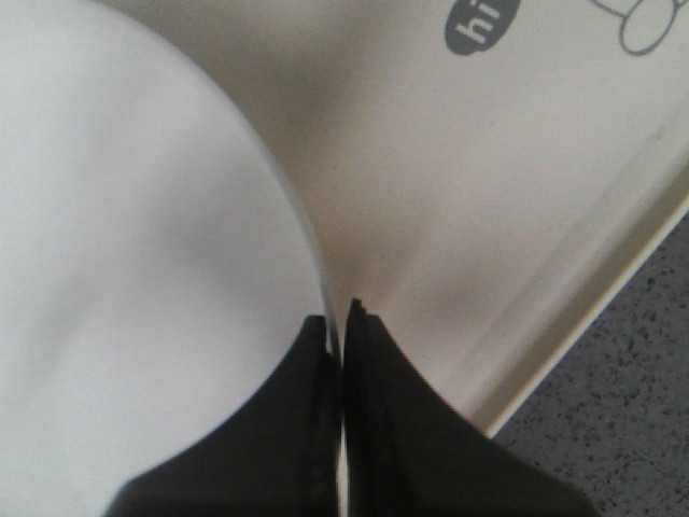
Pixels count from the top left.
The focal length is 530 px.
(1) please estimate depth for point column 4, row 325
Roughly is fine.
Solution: 7 inches.
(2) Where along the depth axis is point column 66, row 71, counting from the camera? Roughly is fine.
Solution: 7 inches.
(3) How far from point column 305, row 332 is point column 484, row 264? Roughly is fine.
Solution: 3 inches.
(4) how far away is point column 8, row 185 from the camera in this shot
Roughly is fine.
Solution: 7 inches.
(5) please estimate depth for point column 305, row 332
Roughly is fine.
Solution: 4 inches.
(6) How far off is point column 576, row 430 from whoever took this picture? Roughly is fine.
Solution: 7 inches.
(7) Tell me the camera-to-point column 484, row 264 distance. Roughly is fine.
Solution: 7 inches.
